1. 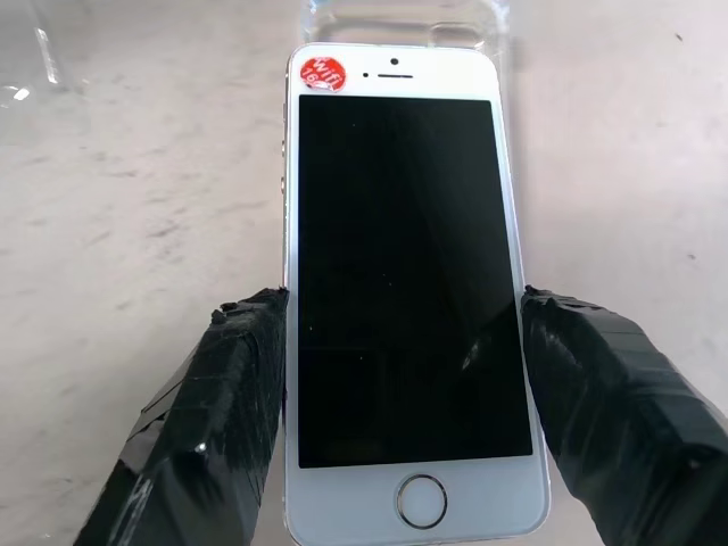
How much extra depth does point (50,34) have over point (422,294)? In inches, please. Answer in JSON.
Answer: {"answer_in": 0.9}
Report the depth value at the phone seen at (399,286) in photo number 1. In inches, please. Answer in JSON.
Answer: {"answer_in": 4.0}
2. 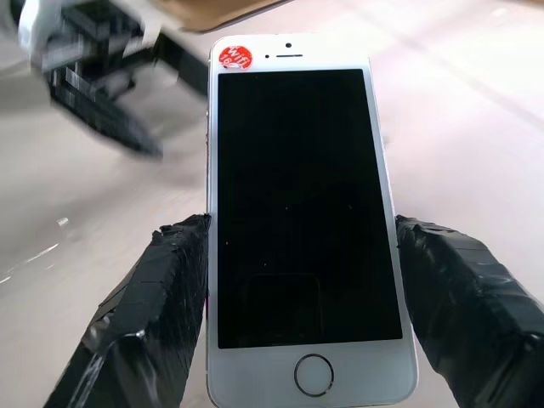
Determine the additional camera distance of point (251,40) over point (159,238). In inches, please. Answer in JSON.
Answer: {"answer_in": 1.5}
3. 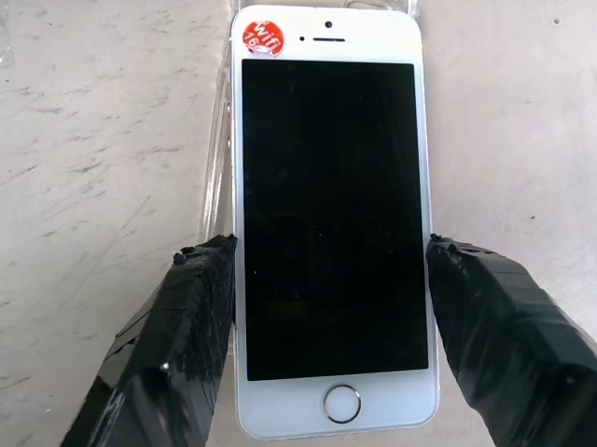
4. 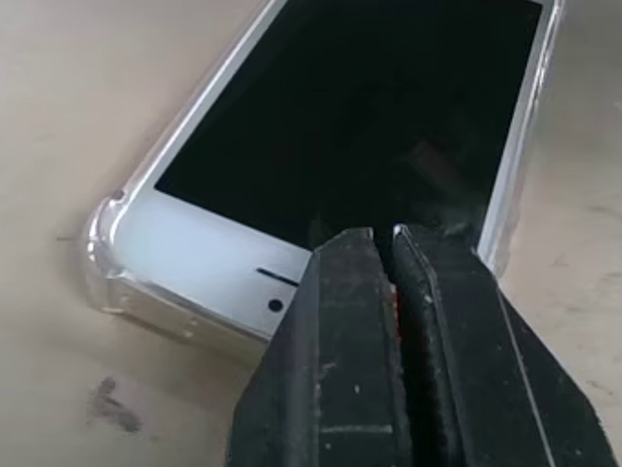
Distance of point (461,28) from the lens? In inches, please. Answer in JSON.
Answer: {"answer_in": 5.8}
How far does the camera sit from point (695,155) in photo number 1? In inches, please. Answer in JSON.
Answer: {"answer_in": 5.0}
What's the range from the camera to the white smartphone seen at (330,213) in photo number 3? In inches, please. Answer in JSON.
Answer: {"answer_in": 3.9}
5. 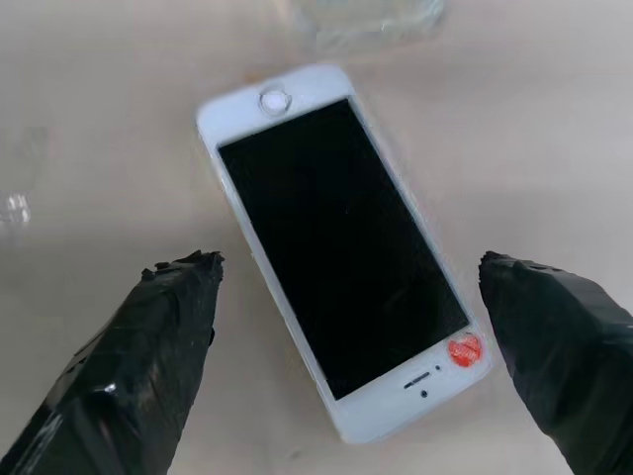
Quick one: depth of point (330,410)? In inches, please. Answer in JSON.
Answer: {"answer_in": 4.2}
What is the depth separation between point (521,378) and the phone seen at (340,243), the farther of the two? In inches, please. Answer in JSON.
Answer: {"answer_in": 1.6}
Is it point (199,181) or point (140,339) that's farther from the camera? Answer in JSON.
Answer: {"answer": "point (199,181)"}
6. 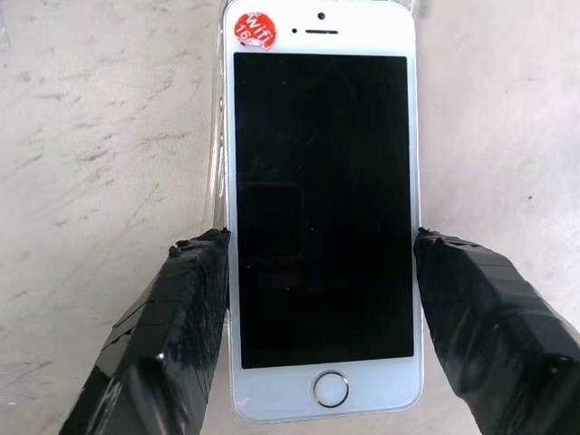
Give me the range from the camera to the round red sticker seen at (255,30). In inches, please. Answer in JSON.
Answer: {"answer_in": 3.8}
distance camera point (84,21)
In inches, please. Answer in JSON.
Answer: {"answer_in": 3.9}
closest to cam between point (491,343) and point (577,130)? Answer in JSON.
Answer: {"answer": "point (491,343)"}
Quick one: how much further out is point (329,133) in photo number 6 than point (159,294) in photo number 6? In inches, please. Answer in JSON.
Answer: {"answer_in": 1.3}
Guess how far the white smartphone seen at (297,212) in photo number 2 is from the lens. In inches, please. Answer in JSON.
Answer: {"answer_in": 4.0}
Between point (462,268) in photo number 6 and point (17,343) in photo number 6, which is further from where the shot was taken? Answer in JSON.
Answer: {"answer": "point (17,343) in photo number 6"}
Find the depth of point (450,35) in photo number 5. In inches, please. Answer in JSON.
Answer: {"answer_in": 6.0}
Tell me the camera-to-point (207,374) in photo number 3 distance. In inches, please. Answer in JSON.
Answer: {"answer_in": 2.8}
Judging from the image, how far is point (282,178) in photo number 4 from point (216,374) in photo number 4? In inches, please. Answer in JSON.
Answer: {"answer_in": 1.4}
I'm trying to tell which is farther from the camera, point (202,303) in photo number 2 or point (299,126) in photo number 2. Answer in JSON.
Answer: {"answer": "point (299,126) in photo number 2"}
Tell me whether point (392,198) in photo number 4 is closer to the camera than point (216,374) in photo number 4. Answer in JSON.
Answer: {"answer": false}
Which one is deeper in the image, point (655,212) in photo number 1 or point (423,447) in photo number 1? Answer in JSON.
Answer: {"answer": "point (655,212) in photo number 1"}
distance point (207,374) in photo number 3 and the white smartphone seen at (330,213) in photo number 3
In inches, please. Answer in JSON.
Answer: {"answer_in": 2.0}
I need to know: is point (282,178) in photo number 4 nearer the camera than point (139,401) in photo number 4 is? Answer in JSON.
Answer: {"answer": false}
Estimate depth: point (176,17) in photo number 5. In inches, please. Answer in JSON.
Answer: {"answer_in": 5.7}
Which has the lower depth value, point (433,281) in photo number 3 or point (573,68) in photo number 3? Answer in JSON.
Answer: {"answer": "point (433,281) in photo number 3"}
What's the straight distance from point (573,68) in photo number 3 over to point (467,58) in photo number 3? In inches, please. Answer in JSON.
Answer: {"answer_in": 1.5}
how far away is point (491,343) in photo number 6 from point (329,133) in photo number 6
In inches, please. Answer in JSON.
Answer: {"answer_in": 2.5}
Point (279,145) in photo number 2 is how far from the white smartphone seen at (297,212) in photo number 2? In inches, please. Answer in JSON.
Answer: {"answer_in": 0.9}
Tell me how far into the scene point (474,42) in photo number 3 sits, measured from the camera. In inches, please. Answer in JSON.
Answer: {"answer_in": 4.7}
